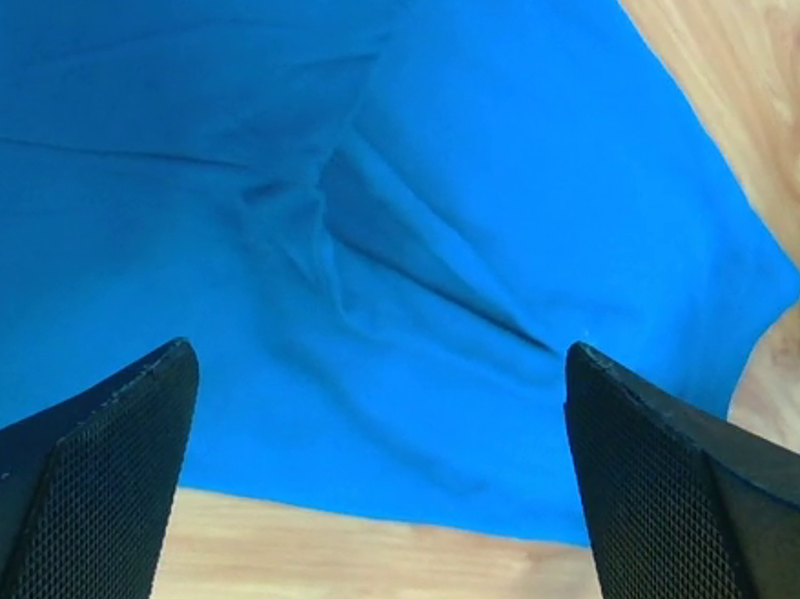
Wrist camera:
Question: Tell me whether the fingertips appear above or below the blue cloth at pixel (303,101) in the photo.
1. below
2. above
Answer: 1.

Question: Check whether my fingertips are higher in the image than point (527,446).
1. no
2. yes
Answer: 2.

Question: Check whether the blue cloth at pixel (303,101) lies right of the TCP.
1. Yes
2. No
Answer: 2.

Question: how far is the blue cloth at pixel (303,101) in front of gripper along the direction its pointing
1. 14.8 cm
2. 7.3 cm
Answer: 2.

